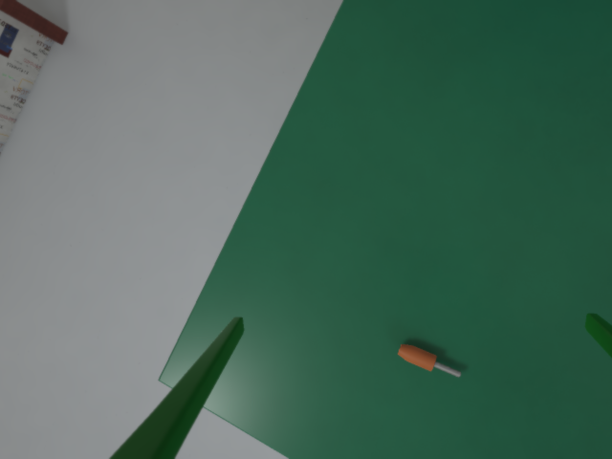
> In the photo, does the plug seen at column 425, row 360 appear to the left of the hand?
Nope.
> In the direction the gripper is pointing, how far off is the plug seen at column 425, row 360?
Around 13.1 centimetres forward.
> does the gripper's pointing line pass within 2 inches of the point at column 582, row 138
Nope.
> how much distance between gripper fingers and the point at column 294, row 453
Distance is 22.2 centimetres.
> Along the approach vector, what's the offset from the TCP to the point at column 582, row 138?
17.8 centimetres more.
